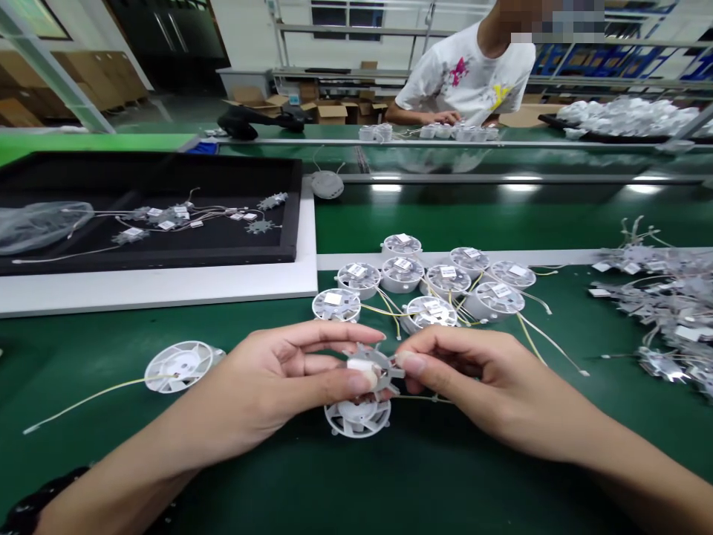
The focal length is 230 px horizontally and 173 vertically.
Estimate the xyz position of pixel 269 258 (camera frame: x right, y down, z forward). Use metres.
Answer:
(-0.112, -0.015, 0.293)

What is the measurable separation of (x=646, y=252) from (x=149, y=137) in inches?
46.06

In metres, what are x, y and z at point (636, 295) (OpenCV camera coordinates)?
(0.342, 0.045, 0.287)

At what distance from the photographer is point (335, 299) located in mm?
231

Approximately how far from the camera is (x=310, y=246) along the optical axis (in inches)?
12.96

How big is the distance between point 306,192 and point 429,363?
0.45 metres

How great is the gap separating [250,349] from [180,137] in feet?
3.08

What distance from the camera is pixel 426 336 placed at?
0.488 ft

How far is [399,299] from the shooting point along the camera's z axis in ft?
0.97

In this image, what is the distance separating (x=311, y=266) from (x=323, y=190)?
0.24m

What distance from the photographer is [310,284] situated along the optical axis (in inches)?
10.78

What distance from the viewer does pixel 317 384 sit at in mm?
124

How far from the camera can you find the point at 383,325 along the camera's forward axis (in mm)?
269

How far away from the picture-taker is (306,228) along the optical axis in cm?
36.4

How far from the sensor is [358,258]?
338mm

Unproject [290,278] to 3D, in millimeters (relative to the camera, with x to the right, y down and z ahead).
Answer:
(-80, 17, 278)
